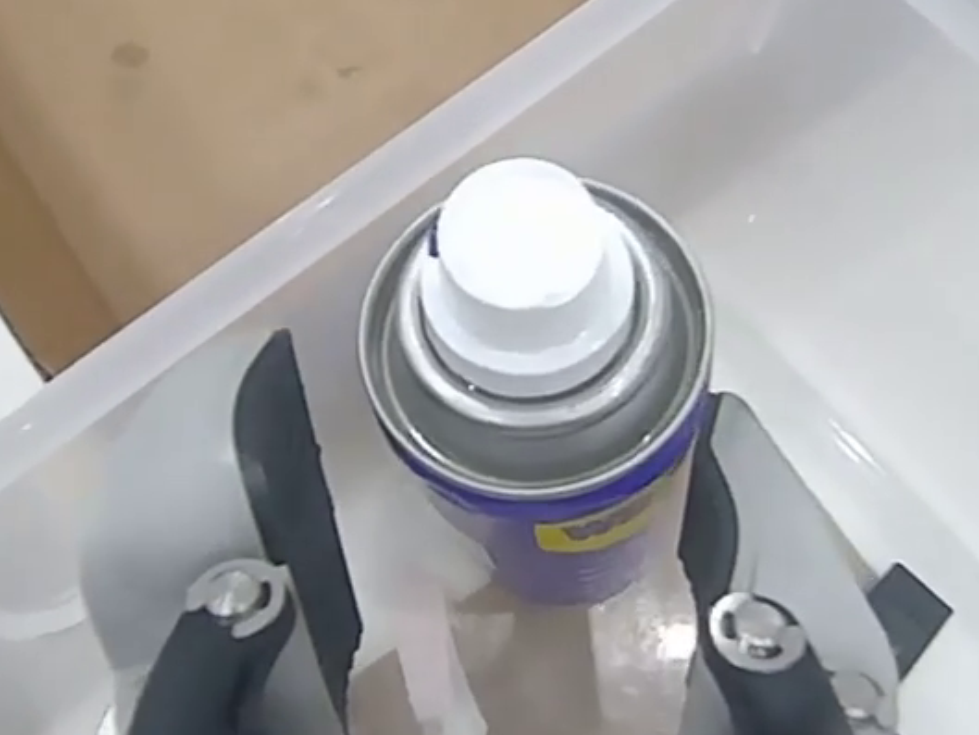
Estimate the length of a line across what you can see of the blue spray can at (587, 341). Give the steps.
Physical size ≈ 4.1 cm
Edges: (426, 488), (687, 252)
Apparent size = √((687 − 426)² + (488 − 252)²) = 352 px
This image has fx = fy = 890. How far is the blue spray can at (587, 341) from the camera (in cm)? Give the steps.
Distance from the camera = focal length × physical size ÷ apparent size = 890 × 4.1 ÷ 352 = 10.4 cm
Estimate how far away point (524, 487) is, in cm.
10.1
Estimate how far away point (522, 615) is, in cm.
19.2
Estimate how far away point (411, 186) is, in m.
0.116
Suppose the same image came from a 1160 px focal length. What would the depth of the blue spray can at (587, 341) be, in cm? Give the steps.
Distance from the camera = focal length × physical size ÷ apparent size = 1160 × 4.1 ÷ 352 = 13.5 cm
